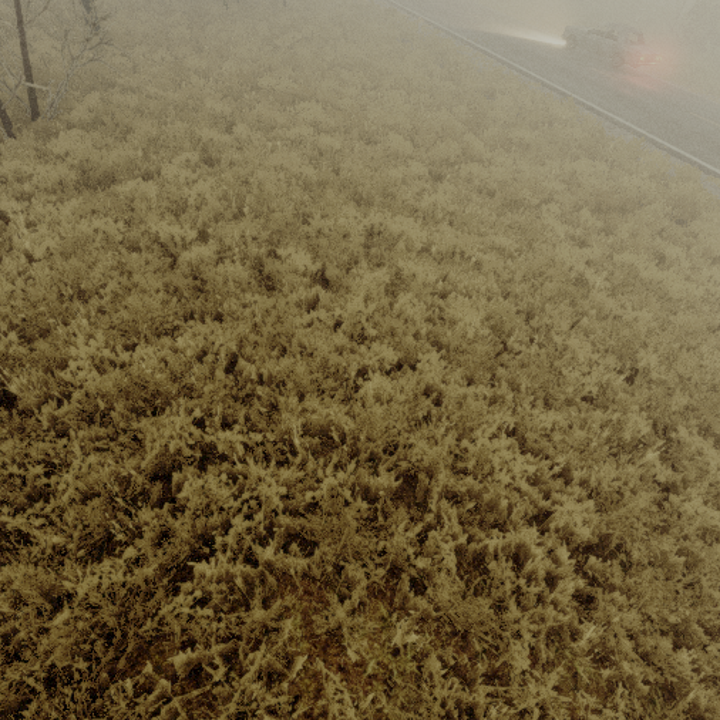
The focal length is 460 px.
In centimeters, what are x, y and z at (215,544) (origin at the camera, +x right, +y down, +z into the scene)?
(-126, 161, 428)

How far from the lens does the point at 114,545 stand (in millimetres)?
4202

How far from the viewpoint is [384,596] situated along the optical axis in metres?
4.11

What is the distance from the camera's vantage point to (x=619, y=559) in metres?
4.24

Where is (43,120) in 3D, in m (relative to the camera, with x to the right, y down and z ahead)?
(-5.65, -4.32, 8.22)

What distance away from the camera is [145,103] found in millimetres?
9322

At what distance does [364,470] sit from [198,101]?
9.45 meters

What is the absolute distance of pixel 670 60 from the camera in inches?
767

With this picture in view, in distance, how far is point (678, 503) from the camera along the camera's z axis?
4.51m

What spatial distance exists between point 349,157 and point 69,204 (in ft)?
16.6

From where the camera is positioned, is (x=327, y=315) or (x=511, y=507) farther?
(x=327, y=315)

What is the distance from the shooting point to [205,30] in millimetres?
14319

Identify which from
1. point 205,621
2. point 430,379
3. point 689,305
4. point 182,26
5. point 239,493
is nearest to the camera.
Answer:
point 205,621

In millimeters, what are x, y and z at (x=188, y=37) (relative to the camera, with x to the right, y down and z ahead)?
(-5132, -9715, 13290)

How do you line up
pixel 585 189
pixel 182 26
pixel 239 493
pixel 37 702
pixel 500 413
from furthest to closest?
pixel 182 26 > pixel 585 189 > pixel 500 413 > pixel 239 493 > pixel 37 702

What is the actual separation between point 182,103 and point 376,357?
8286 millimetres

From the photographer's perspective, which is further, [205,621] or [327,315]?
[327,315]

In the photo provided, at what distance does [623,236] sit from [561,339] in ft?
11.9

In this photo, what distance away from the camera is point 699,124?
1375 centimetres

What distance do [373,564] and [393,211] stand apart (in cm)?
565

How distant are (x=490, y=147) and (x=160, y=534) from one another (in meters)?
10.7

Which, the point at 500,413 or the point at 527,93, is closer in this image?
the point at 500,413

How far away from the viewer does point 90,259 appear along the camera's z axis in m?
5.78
